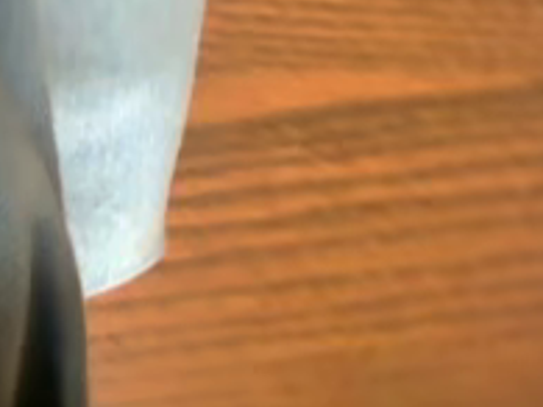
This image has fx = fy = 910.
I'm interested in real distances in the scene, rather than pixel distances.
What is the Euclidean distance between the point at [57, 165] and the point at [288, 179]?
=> 51 mm.
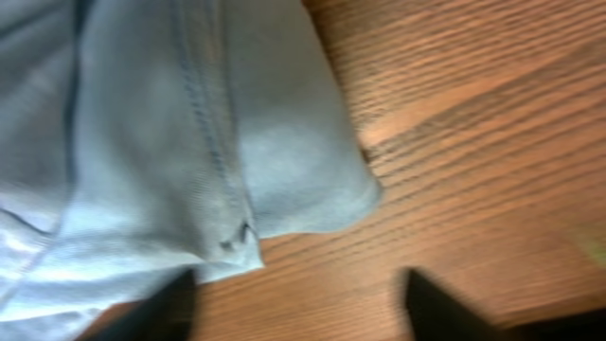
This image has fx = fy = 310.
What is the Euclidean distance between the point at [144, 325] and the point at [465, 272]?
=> 180 mm.
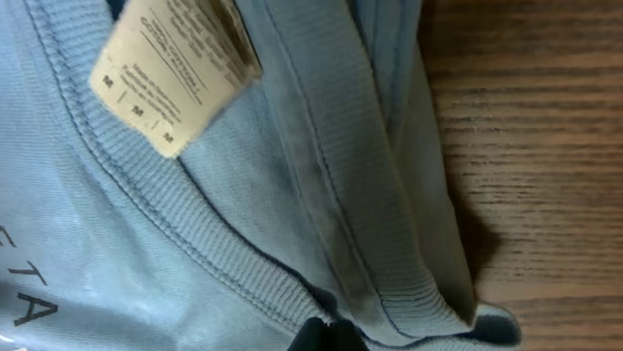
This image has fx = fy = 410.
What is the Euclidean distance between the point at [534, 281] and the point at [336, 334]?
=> 83 mm.
